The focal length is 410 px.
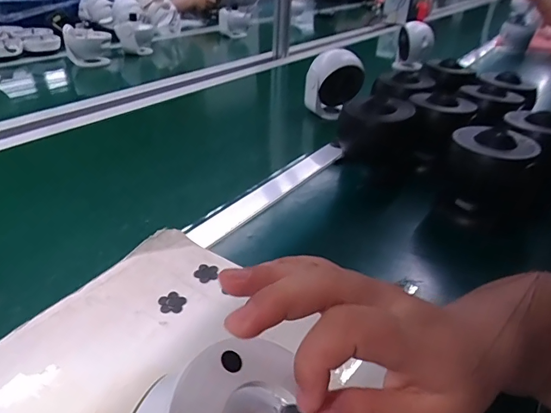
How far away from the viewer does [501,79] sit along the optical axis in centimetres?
74.0

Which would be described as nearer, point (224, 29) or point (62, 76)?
point (62, 76)

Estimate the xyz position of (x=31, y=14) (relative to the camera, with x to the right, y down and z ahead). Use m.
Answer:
(-0.916, -0.721, 1.544)

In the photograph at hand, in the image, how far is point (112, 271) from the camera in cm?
43.6

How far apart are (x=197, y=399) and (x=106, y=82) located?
4.485ft

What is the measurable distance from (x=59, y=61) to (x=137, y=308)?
116.5 cm

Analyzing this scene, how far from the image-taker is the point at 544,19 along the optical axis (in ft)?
4.676

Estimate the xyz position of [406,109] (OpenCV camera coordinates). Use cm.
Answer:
(18.5, -13.8, 58.4)

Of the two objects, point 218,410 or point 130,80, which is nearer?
point 218,410

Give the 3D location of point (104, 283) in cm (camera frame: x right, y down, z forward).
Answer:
(-17.6, 7.9, 42.4)

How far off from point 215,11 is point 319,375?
6.740ft

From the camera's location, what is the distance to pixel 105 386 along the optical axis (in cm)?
32.7

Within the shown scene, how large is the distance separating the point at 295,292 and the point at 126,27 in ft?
4.416

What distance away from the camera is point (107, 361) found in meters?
0.347

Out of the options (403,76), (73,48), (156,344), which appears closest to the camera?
(156,344)

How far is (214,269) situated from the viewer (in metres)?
0.450

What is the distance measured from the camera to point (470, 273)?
0.562 metres

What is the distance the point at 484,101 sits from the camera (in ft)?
2.171

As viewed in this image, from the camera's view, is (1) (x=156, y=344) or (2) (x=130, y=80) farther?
(2) (x=130, y=80)

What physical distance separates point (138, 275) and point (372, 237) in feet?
1.020

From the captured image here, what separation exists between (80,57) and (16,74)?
0.193 m

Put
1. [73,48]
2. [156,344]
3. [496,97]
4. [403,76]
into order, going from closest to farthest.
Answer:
1. [156,344]
2. [496,97]
3. [403,76]
4. [73,48]

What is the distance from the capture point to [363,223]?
582 mm
